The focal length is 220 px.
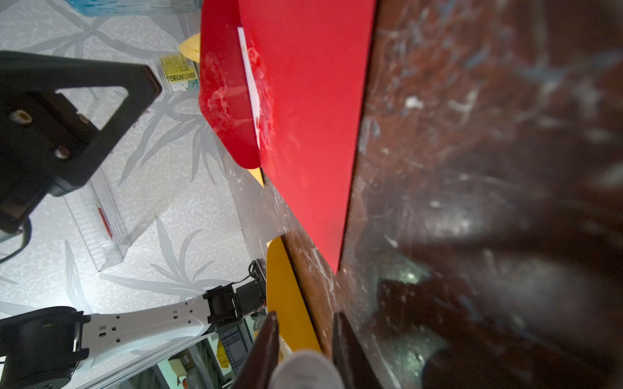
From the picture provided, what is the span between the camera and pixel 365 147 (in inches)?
2.61

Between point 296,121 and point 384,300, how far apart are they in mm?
78

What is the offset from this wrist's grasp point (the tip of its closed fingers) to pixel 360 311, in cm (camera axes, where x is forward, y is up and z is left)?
(0.8, 0.0, -2.6)

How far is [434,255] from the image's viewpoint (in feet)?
0.181

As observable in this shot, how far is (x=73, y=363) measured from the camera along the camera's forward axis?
310 millimetres

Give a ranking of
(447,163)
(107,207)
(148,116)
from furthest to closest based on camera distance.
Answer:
(148,116), (107,207), (447,163)

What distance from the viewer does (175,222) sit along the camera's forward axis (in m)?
0.732

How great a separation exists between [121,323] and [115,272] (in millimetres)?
423

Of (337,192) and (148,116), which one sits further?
(148,116)

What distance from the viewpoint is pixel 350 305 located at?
0.112 m

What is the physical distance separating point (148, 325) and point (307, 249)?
413 mm

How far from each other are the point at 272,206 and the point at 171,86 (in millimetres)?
523

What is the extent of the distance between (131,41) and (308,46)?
2.669 ft

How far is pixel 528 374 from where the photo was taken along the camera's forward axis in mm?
43

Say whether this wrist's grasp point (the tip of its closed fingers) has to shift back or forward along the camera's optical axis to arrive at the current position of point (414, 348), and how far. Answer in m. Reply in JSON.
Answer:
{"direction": "back", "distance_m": 0.021}

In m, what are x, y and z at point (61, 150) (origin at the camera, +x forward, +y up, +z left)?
(0.128, 0.025, 0.142)

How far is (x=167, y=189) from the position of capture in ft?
2.331

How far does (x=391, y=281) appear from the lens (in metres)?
0.074

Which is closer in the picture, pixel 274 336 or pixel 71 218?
pixel 274 336

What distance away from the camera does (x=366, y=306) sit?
0.096 meters

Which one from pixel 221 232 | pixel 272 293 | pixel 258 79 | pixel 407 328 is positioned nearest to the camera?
pixel 407 328

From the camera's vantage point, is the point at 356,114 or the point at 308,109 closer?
the point at 356,114

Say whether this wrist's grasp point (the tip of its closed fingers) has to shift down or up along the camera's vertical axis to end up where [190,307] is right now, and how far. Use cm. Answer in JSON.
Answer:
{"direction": "down", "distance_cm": 16.6}

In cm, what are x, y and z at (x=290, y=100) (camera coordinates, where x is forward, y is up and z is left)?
(9.8, 4.0, 0.6)

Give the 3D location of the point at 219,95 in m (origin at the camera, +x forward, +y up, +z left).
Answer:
(0.143, 0.061, 0.056)

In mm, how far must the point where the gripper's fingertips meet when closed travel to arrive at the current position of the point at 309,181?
58

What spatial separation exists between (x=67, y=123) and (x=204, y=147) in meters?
0.635
